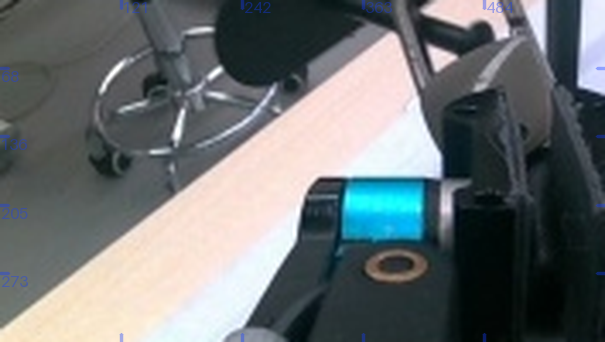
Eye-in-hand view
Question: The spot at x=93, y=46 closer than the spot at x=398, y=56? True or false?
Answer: false

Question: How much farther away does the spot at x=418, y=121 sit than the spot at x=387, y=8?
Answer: approx. 25.4 cm

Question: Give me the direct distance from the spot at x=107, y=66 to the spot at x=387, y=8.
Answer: approx. 157.2 cm

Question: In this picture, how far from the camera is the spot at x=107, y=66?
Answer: approx. 164.9 cm

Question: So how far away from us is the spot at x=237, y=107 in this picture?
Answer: approx. 138.3 cm

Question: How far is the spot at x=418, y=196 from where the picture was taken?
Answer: approx. 9.2 cm

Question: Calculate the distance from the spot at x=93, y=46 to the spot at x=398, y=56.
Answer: approx. 136.8 cm

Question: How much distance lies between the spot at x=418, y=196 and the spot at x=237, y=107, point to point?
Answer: approx. 130.2 cm

